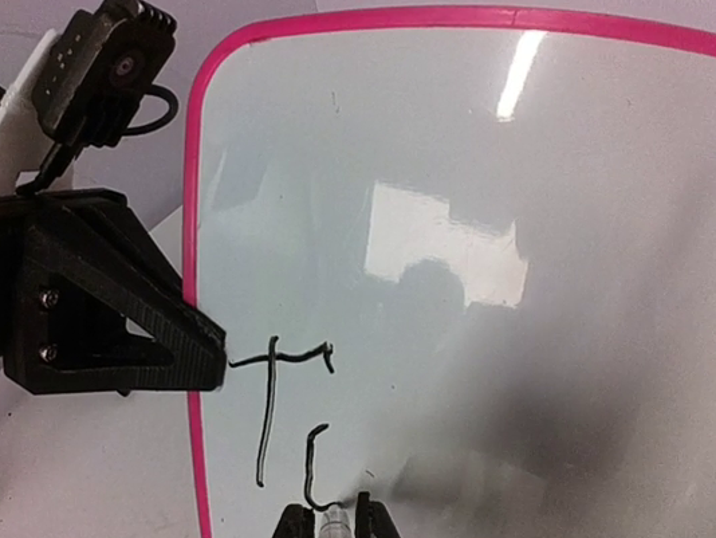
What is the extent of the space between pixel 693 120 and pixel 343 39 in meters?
0.086

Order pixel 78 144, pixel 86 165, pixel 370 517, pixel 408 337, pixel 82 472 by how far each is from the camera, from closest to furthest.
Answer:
pixel 370 517
pixel 408 337
pixel 78 144
pixel 82 472
pixel 86 165

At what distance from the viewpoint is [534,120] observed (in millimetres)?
95

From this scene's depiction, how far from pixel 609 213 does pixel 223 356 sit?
0.116 meters

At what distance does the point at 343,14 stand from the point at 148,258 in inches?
4.07

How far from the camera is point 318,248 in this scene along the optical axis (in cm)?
12.2

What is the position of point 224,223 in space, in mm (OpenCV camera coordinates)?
(-40, -14, 133)

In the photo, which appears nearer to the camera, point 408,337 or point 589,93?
point 589,93

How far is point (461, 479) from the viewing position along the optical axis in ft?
0.374

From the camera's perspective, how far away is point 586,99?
0.089 m

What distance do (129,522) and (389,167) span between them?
12.90 inches

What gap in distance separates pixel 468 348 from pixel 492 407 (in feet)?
0.054

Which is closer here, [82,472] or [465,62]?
[465,62]

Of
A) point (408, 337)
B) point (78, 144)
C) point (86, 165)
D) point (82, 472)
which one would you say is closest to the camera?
point (408, 337)

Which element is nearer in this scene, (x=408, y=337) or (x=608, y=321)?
(x=608, y=321)

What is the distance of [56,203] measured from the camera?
14.3 centimetres

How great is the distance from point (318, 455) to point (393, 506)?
2.8 centimetres

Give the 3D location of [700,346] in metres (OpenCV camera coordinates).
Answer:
(0.079, 0.017, 0.085)

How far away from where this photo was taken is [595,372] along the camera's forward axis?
9.7 centimetres

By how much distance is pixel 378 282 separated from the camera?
116 mm

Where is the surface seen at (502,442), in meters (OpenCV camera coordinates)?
(0.037, 0.044, 0.108)

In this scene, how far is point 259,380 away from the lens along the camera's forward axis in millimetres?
137

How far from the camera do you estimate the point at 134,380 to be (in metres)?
0.138
